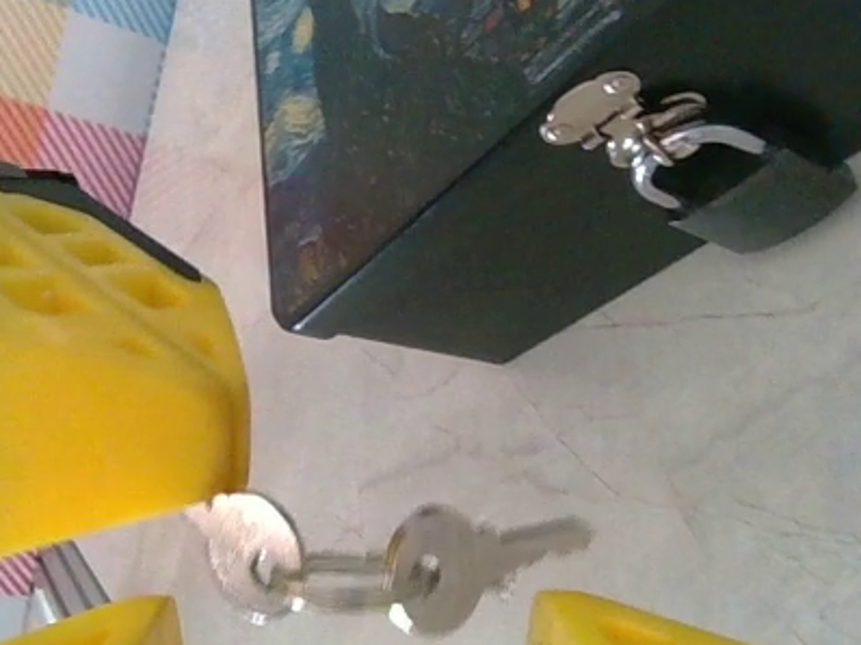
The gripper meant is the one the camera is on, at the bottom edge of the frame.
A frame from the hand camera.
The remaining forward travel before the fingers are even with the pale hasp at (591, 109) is 11 cm.
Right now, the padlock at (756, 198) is 15 cm from the gripper tips.
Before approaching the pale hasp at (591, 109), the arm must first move 5 cm to the right and 3 cm up.
